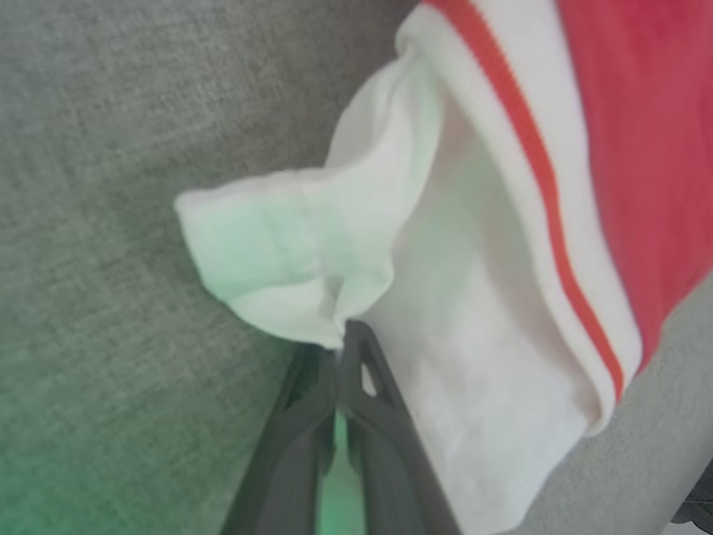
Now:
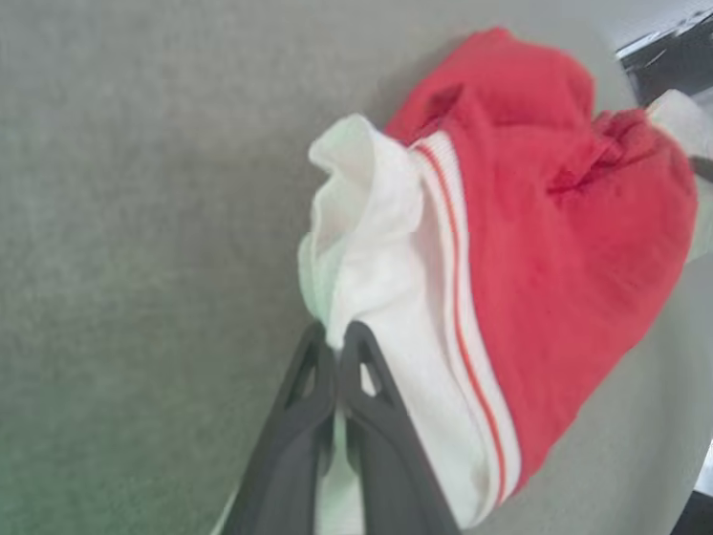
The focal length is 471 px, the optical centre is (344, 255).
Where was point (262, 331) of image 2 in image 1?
[252, 74]
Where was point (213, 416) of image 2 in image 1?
[176, 218]
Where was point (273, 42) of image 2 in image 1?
out of view
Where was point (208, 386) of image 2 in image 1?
[161, 168]
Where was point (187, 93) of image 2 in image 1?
out of view
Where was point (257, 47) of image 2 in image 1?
out of view
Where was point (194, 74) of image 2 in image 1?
out of view
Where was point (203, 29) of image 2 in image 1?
out of view
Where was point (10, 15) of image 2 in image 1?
out of view
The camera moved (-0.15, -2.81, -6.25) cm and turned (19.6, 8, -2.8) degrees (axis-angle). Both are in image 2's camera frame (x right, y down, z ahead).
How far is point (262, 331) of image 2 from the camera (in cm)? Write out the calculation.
Same point in image 1: (252, 74)
Lens distortion: small
Corrected for the turn = (252, 74) rotated by (-19.6, -8, 2.8) degrees = (195, 235)
Parallax in y = 235 - 331 = -96 px
Pixels from centre = 235 - 255 = -20 px
Depth = (focal length × move down - pixels from centre × move ahead) / parallax = (471 × (-2.81) - (-20) × (-6.25)) / (-96) = (-1323.51 - 125) / (-96) = -1448.51 / (-96) = 15.1 cm
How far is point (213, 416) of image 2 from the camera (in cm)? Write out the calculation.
Same point in image 1: (176, 218)
Lens distortion: small
Corrected for the turn = (176, 218) rotated by (-19.6, -8, 2.8) degrees = (88, 374)
Parallax in x = 88 - 213 = -125 px
Pixels from centre = 88 - 344 = -256 px
Depth = (focal length × move right - pixels from centre × move ahead) / parallax = (471 × (-0.15) - (-256) × (-6.25)) / (-125) = (-70.65 - 1600) / (-125) = -1670.65 / (-125) = 13.4 cm
